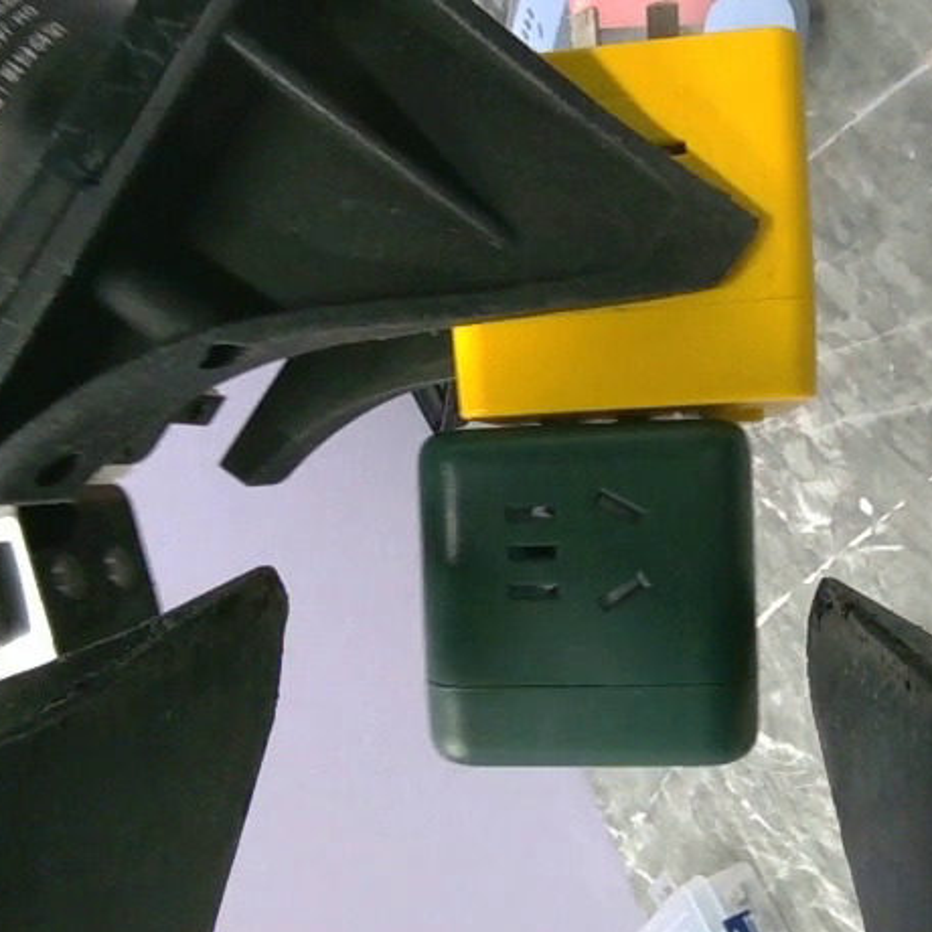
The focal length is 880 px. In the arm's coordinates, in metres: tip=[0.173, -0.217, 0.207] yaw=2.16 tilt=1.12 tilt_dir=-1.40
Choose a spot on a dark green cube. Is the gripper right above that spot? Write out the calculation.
Dark green cube: at (588, 517)
Going straight down, the gripper lands at: (547, 594)
Error right in the image ≈ 0.004 m
Error up in the image ≈ 0.015 m
Image right, in the arm's axes = (cos(yaw), sin(yaw)) = (cos(2.16), sin(2.16)) = (-0.556, 0.831)
Image up, in the arm's axes = (-sin(yaw), cos(yaw)) = (-0.831, -0.556)
Move = error right × image right + error up × image up = 0.004 × (-0.556, 0.831) + 0.015 × (-0.831, -0.556) = (-0.015, -0.005) m
Goal = tip + move = (0.173, -0.217) + (-0.015, -0.005) = (0.158, -0.222) m
Length of the move = √((-0.015)² + (-0.005)²) = 0.016 m
Lined up (within 0.02 m)? 0.016 < 0.02, so yes
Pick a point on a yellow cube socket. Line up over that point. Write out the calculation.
Yellow cube socket: at (708, 349)
Going straight down, the gripper lands at: (547, 594)
Error right in the image ≈ 0.003 m
Error up in the image ≈ 0.040 m
Image right, in the arm's axes = (cos(yaw), sin(yaw)) = (cos(2.16), sin(2.16)) = (-0.556, 0.831)
Image up, in the arm's axes = (-sin(yaw), cos(yaw)) = (-0.831, -0.556)
Move = error right × image right + error up × image up = 0.003 × (-0.556, 0.831) + 0.040 × (-0.831, -0.556) = (-0.035, -0.020) m
Goal = tip + move = (0.173, -0.217) + (-0.035, -0.020) = (0.138, -0.237) m
Length of the move = √((-0.035)² + (-0.020)²) = 0.040 m
Lined up to begin with (within 0.02 m)? 0.040 ≥ 0.02, so no
